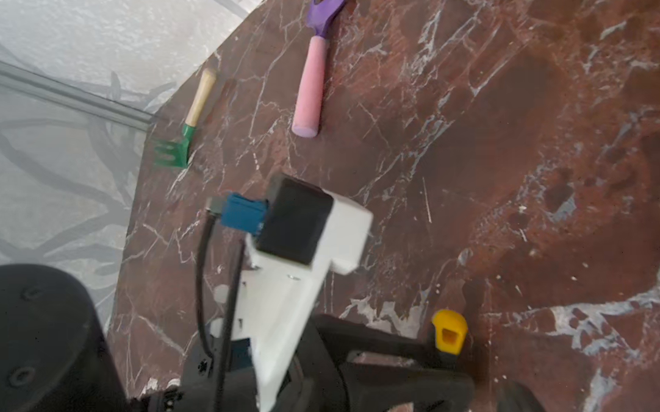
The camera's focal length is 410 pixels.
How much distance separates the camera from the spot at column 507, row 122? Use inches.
Approximately 9.9 inches.

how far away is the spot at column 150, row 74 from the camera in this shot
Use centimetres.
Approximately 83.9 centimetres.

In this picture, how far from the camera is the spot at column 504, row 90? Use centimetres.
Approximately 25.8 centimetres.

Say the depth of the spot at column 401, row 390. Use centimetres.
Approximately 19.5 centimetres.

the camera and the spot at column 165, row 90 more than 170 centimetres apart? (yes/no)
No.

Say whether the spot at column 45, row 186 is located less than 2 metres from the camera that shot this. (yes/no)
Yes.

